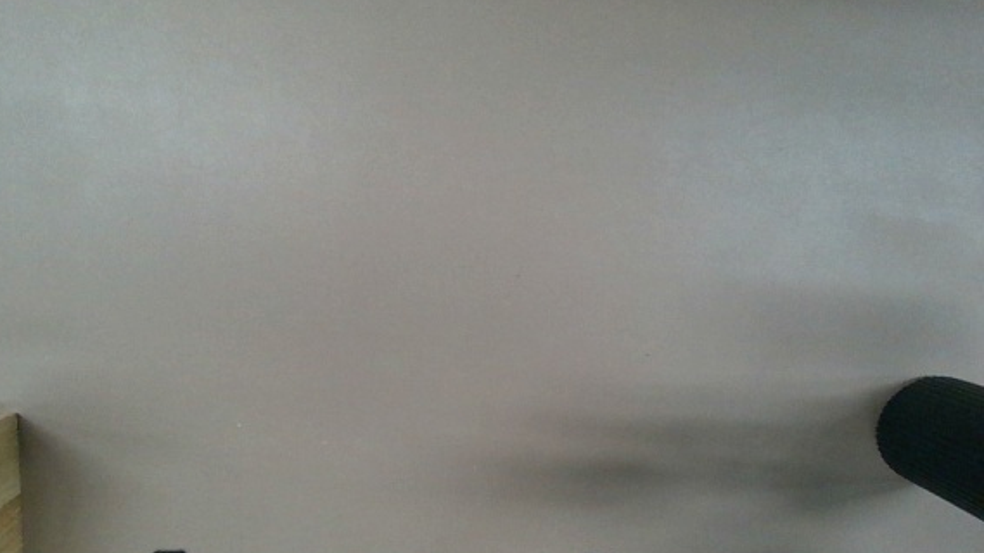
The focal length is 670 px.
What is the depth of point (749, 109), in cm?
54.3
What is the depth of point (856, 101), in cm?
54.2
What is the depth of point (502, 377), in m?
0.578
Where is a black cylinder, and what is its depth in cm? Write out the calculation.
Position in the image: (936, 443)
Opposite edges: (929, 377), (929, 491)
Span in the image = 491 - 377 = 114 px
Real span ≈ 9.7 cm
Distance = focal length · real span / span in the image = 670 · 9.7 / 114 = 57.0 cm
